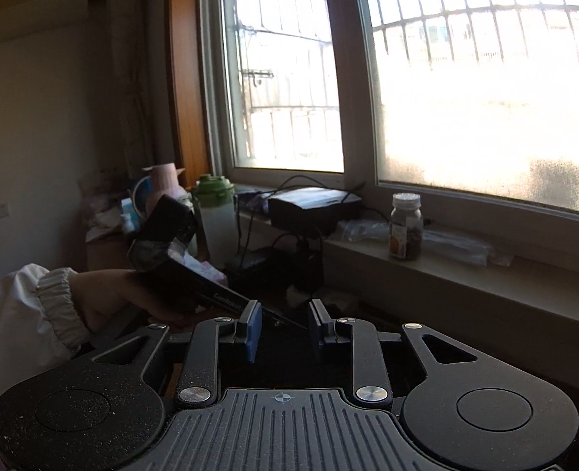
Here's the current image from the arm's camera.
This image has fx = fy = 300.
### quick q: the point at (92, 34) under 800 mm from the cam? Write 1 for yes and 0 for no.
0

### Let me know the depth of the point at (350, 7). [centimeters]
roughly 44.2 cm

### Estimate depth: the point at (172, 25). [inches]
roughly 31.7 in

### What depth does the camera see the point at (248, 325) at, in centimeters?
roughly 9.9 cm

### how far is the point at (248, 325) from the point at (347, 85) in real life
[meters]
roughly 0.537 m

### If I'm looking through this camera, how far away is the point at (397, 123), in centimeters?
roughly 48.2 cm

